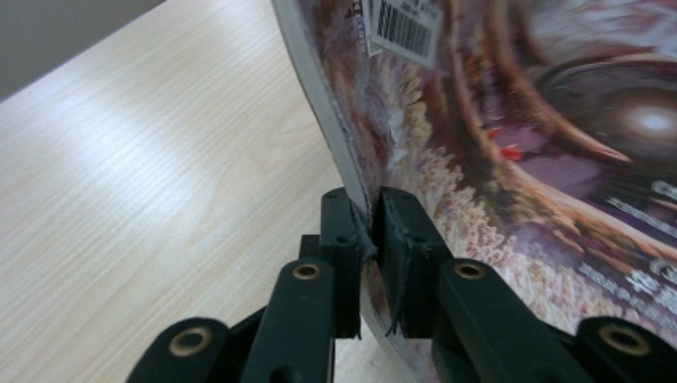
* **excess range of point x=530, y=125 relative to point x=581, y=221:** 4.5 cm
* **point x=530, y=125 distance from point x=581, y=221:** 6.2 cm
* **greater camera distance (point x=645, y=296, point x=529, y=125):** Point x=529, y=125
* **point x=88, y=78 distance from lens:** 34.6 cm
